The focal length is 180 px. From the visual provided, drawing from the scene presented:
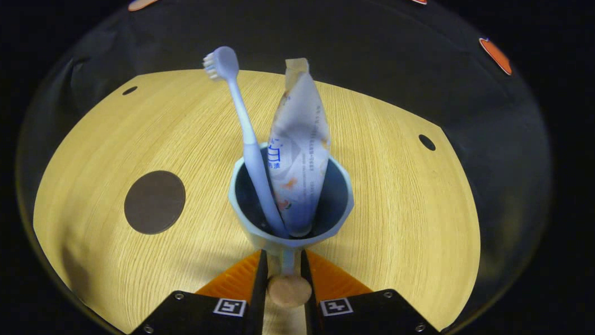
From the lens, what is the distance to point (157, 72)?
1.288ft

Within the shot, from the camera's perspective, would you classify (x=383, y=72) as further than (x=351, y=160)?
Yes

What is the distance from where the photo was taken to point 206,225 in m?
0.161

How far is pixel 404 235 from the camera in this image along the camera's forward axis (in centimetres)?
19.3

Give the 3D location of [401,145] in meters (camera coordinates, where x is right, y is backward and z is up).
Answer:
(0.205, -0.312, 0.051)

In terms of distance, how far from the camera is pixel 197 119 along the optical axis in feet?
0.854

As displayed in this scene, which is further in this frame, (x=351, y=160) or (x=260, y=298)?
(x=351, y=160)

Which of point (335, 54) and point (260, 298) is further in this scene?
point (335, 54)

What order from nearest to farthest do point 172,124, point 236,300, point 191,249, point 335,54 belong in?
point 236,300 → point 191,249 → point 172,124 → point 335,54

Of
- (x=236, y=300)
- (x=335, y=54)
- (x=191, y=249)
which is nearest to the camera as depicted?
(x=236, y=300)

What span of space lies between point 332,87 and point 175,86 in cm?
39.8

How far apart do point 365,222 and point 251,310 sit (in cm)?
17.3

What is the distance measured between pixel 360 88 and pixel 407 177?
29.0 cm

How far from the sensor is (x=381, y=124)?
0.345 m

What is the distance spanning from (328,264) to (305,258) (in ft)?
0.068

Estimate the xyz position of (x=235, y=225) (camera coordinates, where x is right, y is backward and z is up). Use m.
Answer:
(-0.063, -0.168, -0.067)

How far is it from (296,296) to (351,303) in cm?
3.7

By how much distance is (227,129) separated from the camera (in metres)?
0.253

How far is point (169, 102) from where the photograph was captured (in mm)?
286

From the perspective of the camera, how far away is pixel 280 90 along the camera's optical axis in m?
0.359

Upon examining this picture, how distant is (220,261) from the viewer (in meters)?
0.141

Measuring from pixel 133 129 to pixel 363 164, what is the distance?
1.353 feet

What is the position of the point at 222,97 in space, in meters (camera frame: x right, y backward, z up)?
(-0.144, -0.310, 0.159)
